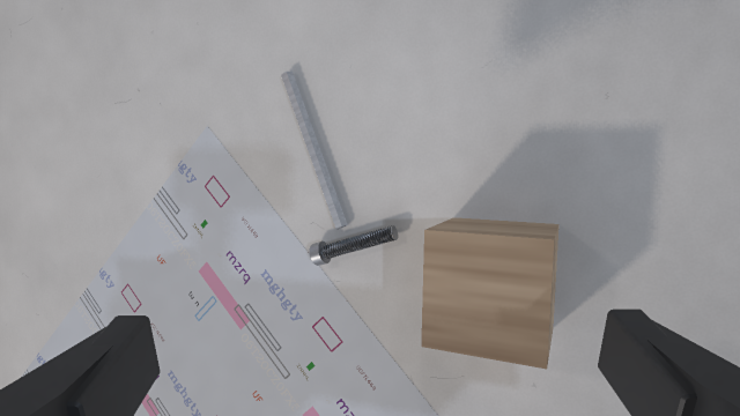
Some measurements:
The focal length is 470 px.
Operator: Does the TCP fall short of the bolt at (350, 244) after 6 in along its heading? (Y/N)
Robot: N
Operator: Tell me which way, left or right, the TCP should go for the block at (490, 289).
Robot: Right for the block at (490, 289).
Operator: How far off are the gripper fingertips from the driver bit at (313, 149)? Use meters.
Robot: 0.100 m in a straight line.
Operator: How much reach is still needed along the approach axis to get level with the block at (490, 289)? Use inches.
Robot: Estimated 1.1 in.
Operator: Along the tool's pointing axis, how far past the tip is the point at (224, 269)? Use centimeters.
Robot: About 10.4 cm along the axis.
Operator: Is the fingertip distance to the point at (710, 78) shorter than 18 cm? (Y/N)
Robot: Y
